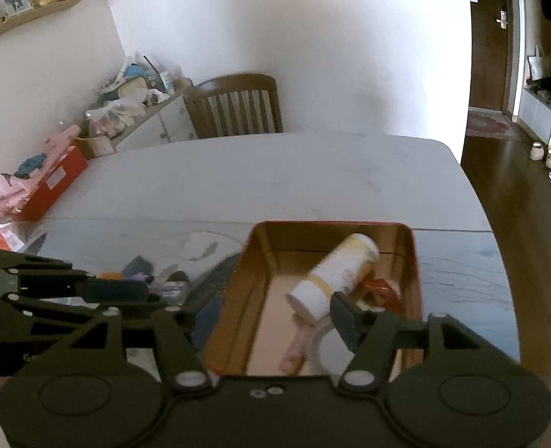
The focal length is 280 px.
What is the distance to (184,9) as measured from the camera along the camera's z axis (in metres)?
0.959

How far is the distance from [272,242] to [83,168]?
0.815 m

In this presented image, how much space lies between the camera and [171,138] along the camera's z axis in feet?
3.721

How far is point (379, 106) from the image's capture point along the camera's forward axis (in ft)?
3.657

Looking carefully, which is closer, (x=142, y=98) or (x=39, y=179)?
(x=39, y=179)

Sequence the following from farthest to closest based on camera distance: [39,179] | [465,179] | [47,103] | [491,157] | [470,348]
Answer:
[491,157], [47,103], [39,179], [465,179], [470,348]

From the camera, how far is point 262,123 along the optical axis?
1242 mm

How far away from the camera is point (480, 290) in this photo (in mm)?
267

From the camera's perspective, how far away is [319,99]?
116.6 centimetres

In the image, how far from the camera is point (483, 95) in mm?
2040

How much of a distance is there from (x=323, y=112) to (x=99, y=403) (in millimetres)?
1306

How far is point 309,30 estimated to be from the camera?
3.143ft

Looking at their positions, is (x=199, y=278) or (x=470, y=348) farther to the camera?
(x=199, y=278)

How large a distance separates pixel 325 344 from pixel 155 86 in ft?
4.205

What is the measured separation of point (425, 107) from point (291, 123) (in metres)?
0.625

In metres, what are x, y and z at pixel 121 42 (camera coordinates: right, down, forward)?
(-0.796, -0.949, 1.096)

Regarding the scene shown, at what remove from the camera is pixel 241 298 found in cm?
29.2

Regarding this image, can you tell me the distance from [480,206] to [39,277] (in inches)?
20.70

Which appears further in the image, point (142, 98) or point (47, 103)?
point (142, 98)

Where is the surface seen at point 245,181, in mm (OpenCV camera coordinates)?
(-55, -78, 520)

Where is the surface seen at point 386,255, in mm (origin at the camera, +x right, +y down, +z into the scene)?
(133, 37, 321)

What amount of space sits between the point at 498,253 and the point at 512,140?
7.926 ft

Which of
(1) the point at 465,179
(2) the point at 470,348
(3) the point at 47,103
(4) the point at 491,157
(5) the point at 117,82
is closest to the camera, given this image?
(2) the point at 470,348
